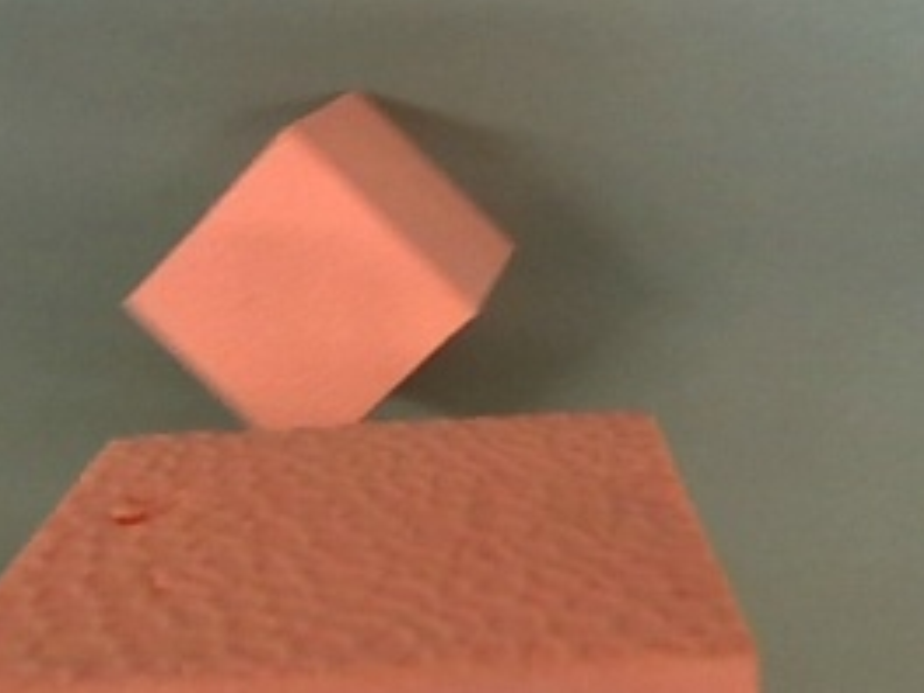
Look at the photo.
So how long's the orange block at column 341, row 260? -> 0.079 m
The orange block at column 341, row 260: how wide? -> 0.056 m
How far is the orange block at column 341, row 260 from me, looking through this camera? -> 0.302 m
